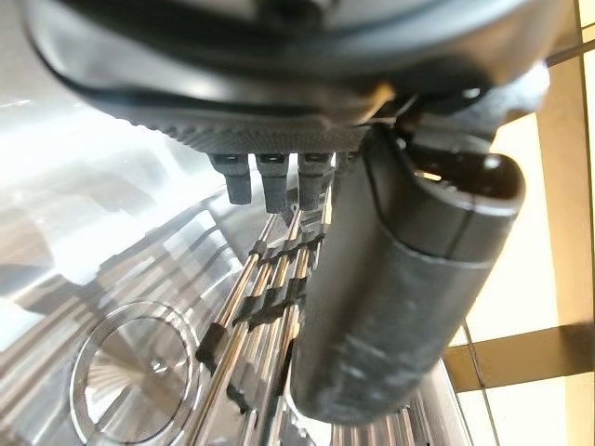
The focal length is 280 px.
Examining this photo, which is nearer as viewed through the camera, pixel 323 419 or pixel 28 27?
pixel 28 27

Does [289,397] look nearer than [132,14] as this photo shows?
No

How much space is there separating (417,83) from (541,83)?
0.080 ft

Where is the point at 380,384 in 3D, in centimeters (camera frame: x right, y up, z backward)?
(1.5, -3.2, -6.0)

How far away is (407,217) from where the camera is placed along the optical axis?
4.3 cm

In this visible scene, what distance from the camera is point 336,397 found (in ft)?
0.214

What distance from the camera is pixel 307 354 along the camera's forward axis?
0.225 feet

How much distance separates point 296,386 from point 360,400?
2.0 cm

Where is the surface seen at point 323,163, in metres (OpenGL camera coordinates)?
(0.005, 0.029, -0.115)

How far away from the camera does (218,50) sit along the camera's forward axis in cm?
4.5

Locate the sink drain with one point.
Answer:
(140,371)

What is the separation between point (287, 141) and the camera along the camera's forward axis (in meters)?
0.074

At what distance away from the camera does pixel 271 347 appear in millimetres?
124

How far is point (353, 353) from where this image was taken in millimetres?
58

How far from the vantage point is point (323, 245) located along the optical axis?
0.063m

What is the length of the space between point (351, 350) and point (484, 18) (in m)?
0.061

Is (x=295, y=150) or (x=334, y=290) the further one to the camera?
(x=295, y=150)

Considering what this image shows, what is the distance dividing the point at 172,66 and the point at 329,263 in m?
0.046
